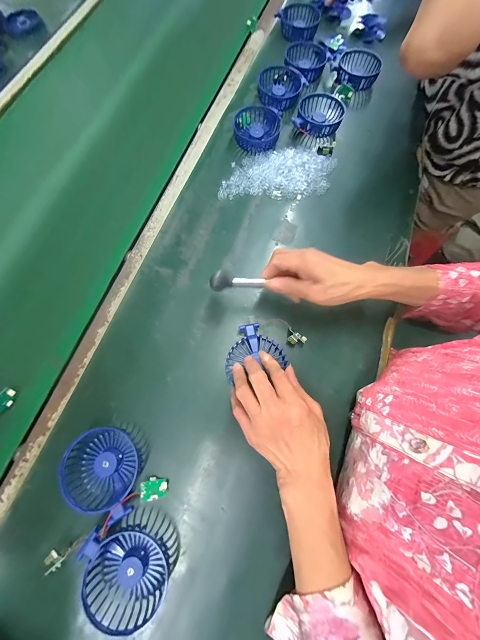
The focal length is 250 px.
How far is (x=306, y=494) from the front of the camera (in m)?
0.257

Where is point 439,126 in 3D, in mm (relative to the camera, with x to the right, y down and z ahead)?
(395, -383, 493)

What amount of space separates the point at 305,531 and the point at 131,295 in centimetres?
37.4

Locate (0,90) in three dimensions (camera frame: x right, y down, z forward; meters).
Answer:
(-0.493, -0.472, 0.514)

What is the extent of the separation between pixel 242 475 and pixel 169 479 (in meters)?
0.094

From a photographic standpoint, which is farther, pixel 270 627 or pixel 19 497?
pixel 19 497

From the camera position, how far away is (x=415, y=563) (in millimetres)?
186

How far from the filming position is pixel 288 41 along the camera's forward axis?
1.901ft

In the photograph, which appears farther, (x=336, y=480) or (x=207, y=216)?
(x=207, y=216)

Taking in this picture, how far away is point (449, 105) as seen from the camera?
0.479 m

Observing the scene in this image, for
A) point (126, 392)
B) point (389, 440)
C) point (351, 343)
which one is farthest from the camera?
point (351, 343)

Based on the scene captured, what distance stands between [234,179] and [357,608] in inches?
22.75

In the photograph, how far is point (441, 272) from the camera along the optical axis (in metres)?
0.295

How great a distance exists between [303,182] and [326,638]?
0.582 meters

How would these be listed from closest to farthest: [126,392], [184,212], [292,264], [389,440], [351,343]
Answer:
[389,440] < [292,264] < [126,392] < [351,343] < [184,212]

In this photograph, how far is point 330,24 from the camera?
0.597 m

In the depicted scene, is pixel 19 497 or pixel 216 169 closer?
pixel 19 497

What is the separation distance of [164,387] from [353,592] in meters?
0.291

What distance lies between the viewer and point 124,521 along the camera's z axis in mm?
305

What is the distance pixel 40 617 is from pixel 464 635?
1.309 feet

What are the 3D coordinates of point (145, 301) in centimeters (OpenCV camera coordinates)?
(-14.8, -2.9, 39.0)

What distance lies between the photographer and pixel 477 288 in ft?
0.949

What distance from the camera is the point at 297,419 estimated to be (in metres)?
0.261
